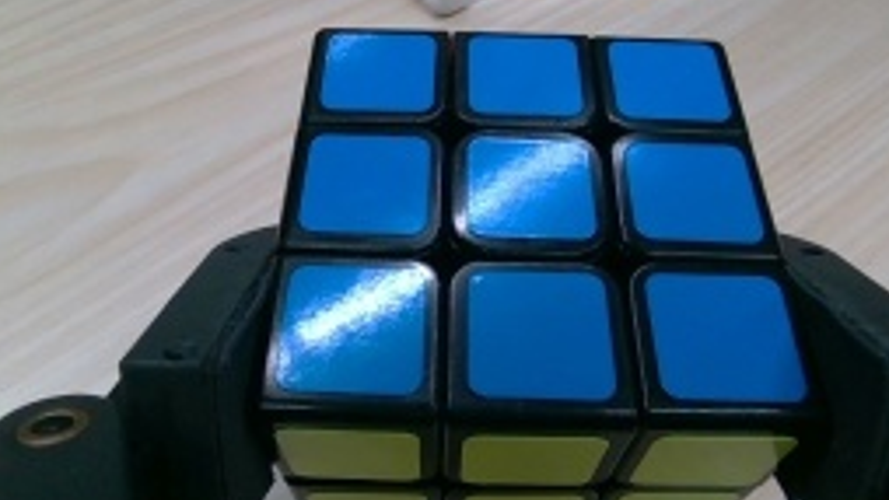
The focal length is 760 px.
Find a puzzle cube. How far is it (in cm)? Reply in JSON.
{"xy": [537, 400], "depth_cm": 6.7}
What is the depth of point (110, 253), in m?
0.160
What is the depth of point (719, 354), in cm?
7.1
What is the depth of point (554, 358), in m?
0.069
